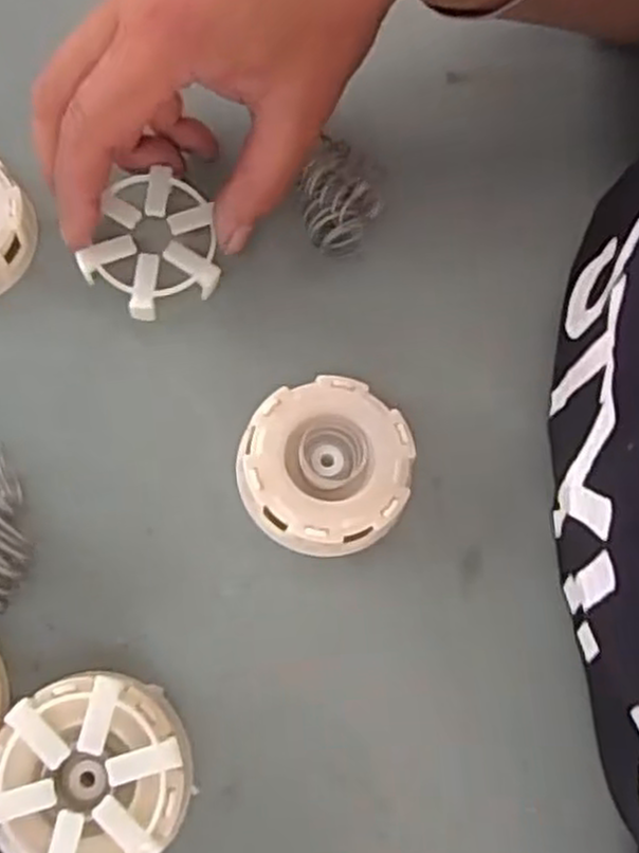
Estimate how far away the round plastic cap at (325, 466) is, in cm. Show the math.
Opposite edges: (324, 374), (325, 558)
Real size ≈ 6.7 cm
Size in the image = √((325 − 324)² + (558 − 374)²) = 184 px
Focal length ≈ 790 px
Depth = focal length × real size ÷ size in the image = 790 × 6.7 ÷ 184 = 28.8 cm
